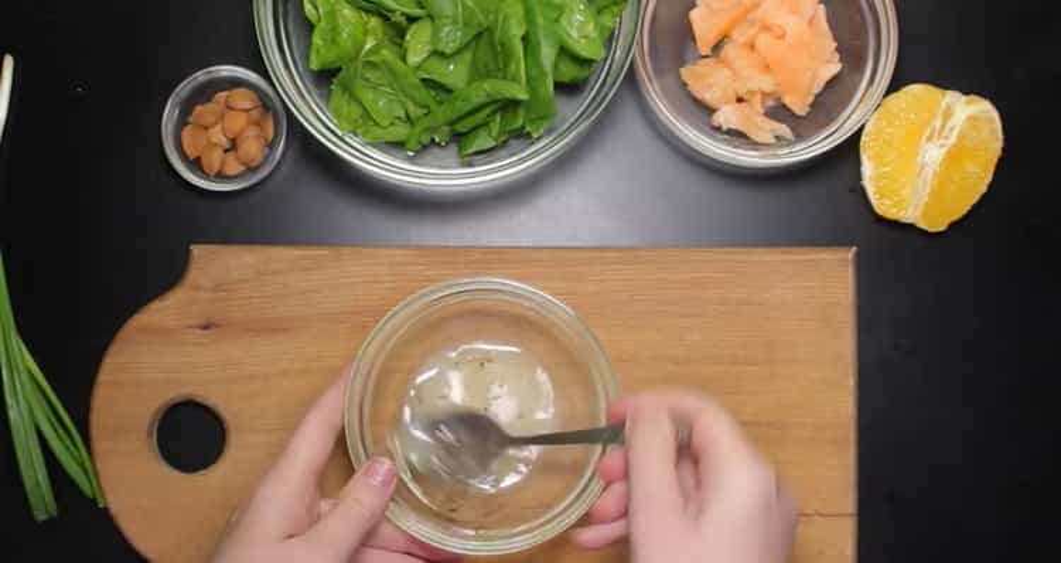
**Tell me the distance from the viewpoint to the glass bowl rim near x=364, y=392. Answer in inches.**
28.6 inches.

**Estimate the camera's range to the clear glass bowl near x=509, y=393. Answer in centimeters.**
74.1 centimeters.

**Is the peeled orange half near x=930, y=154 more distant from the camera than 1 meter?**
No.

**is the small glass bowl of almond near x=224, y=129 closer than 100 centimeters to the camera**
Yes.

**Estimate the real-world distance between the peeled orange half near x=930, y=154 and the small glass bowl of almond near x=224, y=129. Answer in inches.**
14.0 inches.

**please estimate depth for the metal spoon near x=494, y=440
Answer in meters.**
0.725 meters.

